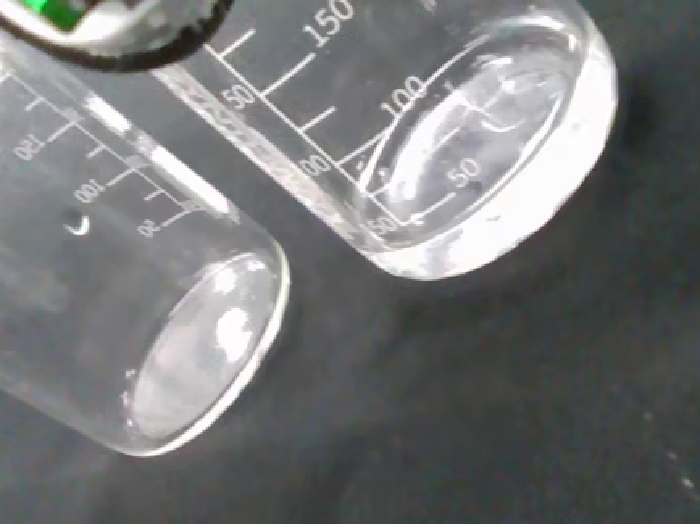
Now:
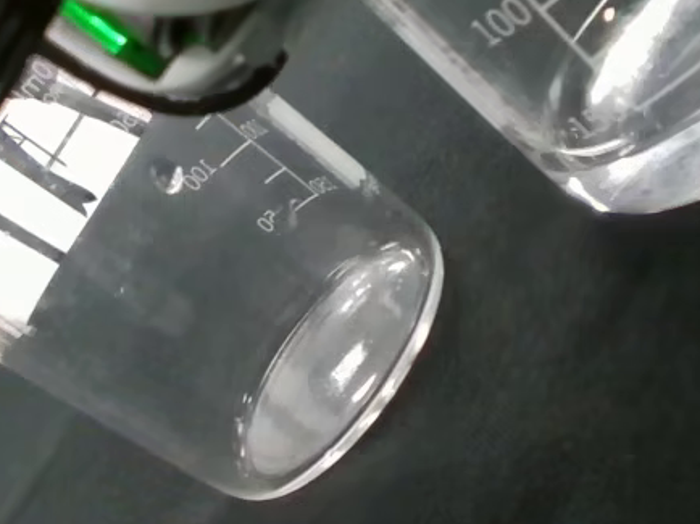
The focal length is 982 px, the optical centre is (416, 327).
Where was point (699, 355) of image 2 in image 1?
[446, 372]
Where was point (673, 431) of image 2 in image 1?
[426, 423]
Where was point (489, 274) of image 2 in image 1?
[321, 290]
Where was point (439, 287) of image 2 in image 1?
[286, 294]
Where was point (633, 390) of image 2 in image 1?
[406, 393]
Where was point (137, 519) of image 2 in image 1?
[38, 467]
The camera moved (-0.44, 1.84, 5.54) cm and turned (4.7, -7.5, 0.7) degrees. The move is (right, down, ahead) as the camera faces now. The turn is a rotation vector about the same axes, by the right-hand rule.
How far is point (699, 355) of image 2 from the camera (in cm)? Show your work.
In image 1: (446, 372)
Lens distortion: small
Without the rotation = (446, 372) rotated by (-4.7, 7.5, -0.7) degrees = (578, 453)
Disparity in x = 578 - 699 = -121 px
Pixels from centre = 578 - 416 = 162 px
Depth = (focal length · move right - pixels from centre · move ahead) / disparity = (982 · (-0.44) - 162 · 5.54) / (-121) = (-432.08 - 897.48) / (-121) = -1329.56 / (-121) = 11.0 cm
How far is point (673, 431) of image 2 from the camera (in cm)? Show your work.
In image 1: (426, 423)
Lens distortion: small
Without the rotation = (426, 423) rotated by (-4.7, 7.5, -0.7) degrees = (558, 506)
Disparity in x = 558 - 673 = -115 px
Pixels from centre = 558 - 416 = 142 px
Depth = (focal length · move right - pixels from centre · move ahead) / disparity = (982 · (-0.44) - 142 · 5.54) / (-115) = (-432.08 - 786.68) / (-115) = -1218.76 / (-115) = 10.6 cm
